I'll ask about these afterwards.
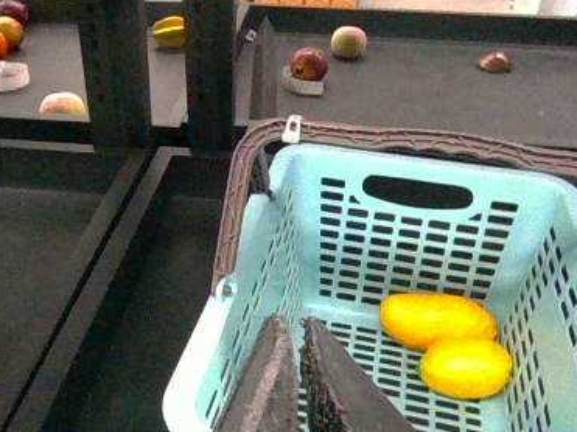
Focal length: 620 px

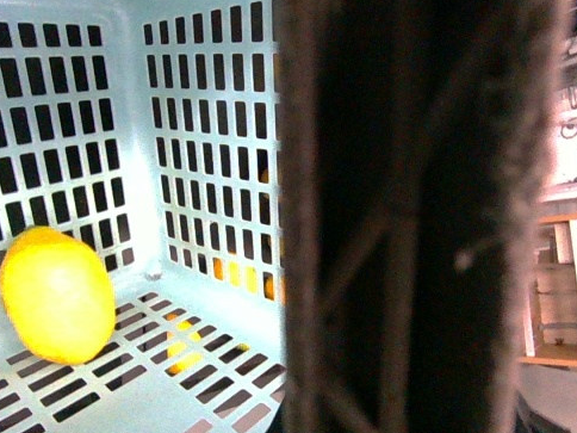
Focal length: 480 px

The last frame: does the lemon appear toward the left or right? left
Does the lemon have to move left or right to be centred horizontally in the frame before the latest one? left
